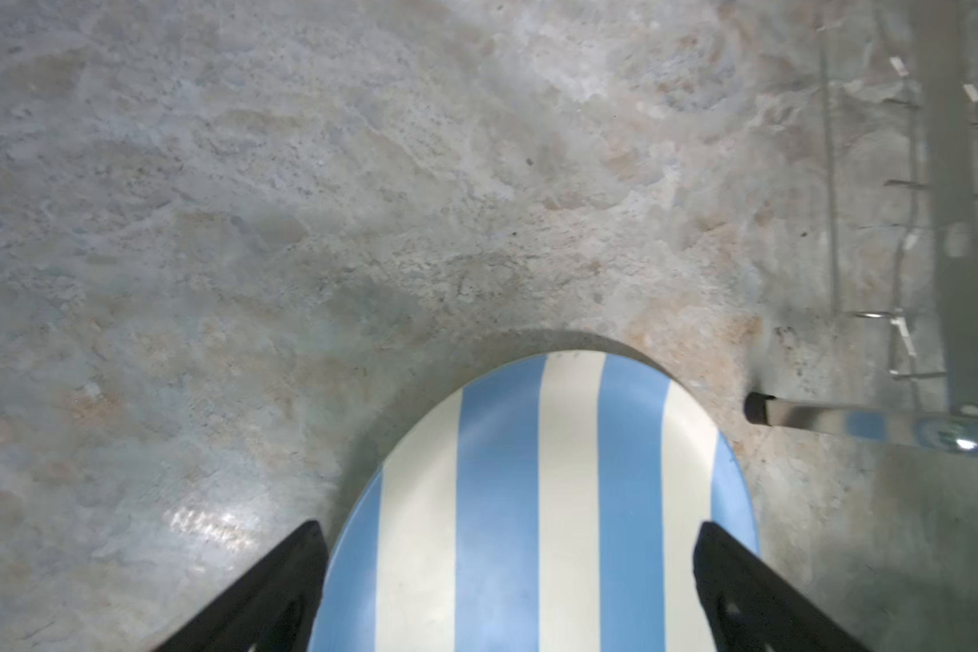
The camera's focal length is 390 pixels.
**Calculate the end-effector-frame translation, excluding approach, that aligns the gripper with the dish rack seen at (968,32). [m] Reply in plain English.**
0.166 m to the right and 0.112 m up, then it's aligned.

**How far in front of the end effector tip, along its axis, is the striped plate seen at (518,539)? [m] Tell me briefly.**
0.045 m.

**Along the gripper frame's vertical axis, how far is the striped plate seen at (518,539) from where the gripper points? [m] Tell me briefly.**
It's 0.062 m down.

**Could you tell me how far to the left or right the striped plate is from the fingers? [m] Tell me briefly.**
From here, 0.005 m to the right.

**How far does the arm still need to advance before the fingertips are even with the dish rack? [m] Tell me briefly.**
0.103 m more.

